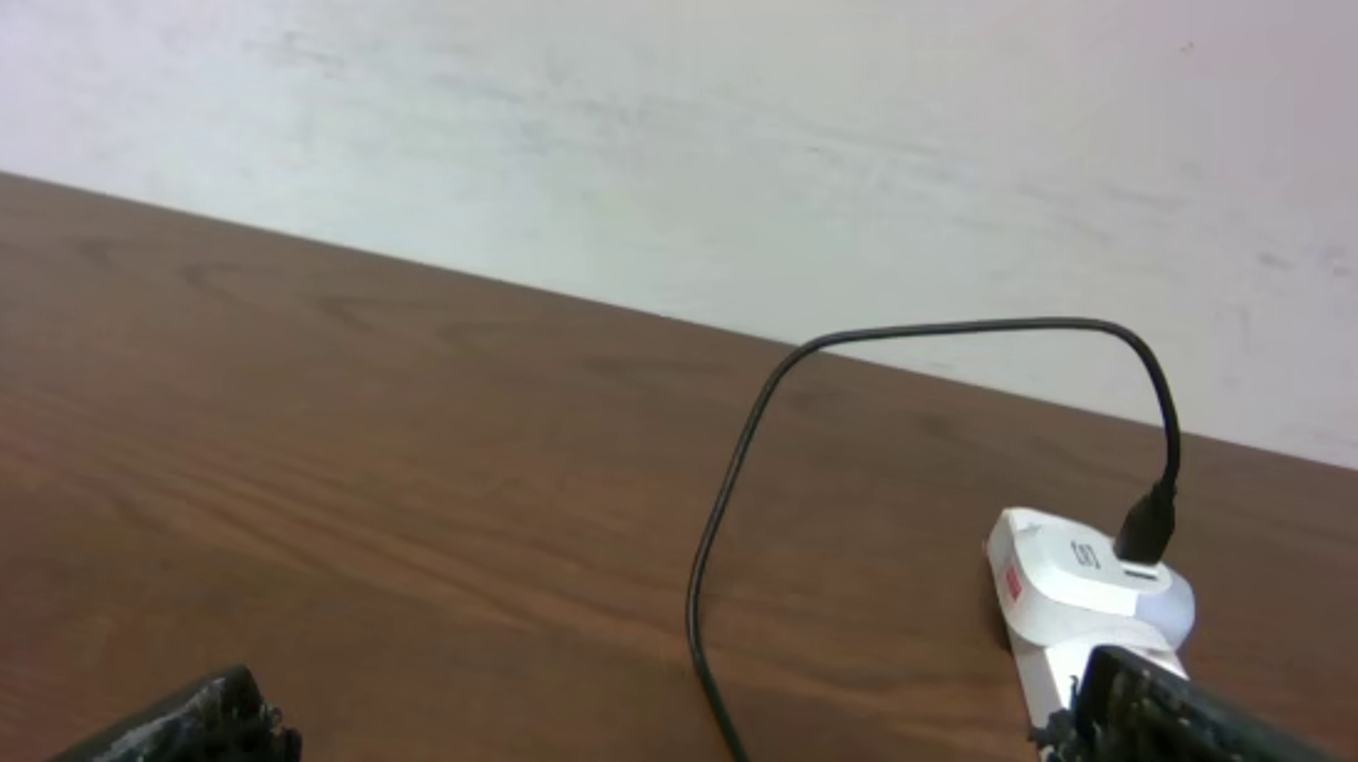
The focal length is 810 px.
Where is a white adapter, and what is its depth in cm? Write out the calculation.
Position in the image: (1087, 602)
Edges: (1006, 622), (1176, 575)
Span in pixels = √((1176 − 1006)² + (622 − 575)²) = 176 px
Physical span ≈ 7.1 cm
Depth = focal length × physical span ÷ span in pixels = 810 × 7.1 ÷ 176 = 32.7 cm
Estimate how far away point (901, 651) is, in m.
0.338
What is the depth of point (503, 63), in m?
0.548
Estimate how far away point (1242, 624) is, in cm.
39.9
